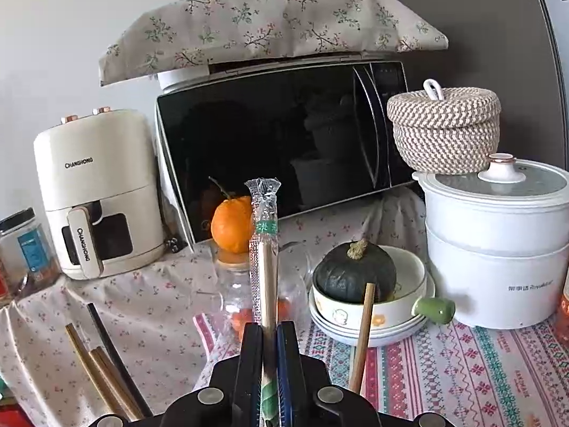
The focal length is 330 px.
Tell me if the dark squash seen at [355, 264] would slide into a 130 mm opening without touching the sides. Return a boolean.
True
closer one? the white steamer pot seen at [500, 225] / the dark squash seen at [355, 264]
It's the white steamer pot.
